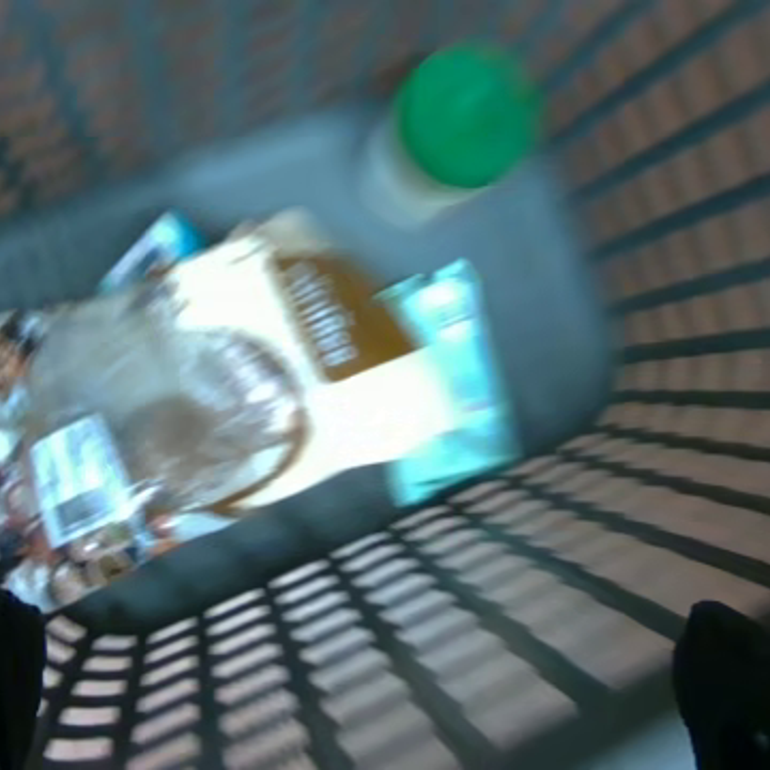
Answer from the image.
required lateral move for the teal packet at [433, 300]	right
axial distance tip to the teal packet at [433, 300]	0.31 metres
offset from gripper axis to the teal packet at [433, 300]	right: 0.04 metres, down: 0.06 metres
